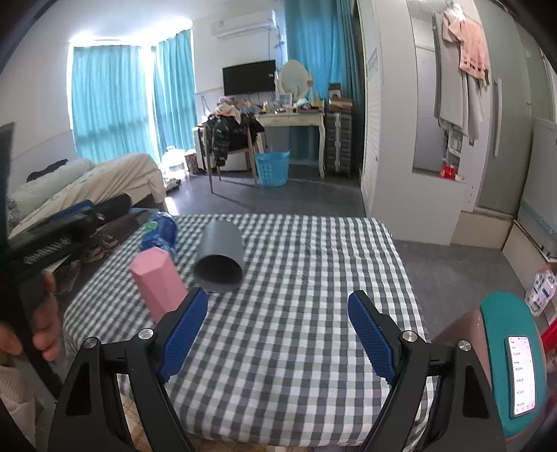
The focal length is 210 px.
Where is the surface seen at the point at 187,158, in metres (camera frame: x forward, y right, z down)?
(2.722, -1.291, -1.074)

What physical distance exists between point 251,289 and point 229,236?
3.28 inches

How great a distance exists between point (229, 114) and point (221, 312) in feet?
5.636

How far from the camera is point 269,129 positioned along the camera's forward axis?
247.8cm

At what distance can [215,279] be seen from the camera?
311mm

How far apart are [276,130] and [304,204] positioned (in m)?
1.307

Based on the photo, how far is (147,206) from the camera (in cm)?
165.4

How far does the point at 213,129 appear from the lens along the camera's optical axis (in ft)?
5.234

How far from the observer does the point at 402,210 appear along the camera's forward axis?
1113mm

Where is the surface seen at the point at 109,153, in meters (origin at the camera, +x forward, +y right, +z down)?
(2.271, -2.511, -1.193)

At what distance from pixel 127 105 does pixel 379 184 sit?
3.631 m

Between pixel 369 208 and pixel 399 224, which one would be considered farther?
pixel 369 208

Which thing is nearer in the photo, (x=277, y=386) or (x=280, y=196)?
(x=277, y=386)

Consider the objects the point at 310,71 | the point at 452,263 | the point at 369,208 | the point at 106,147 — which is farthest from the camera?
the point at 106,147

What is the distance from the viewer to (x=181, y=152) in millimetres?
2671

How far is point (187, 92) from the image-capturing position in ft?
8.592

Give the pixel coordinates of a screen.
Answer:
(515, 369)

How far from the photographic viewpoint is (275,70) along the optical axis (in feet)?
6.805
